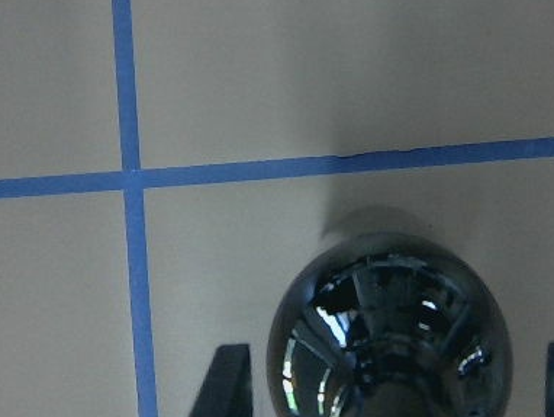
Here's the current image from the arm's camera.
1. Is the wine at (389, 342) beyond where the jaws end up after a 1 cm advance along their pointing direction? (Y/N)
Y.
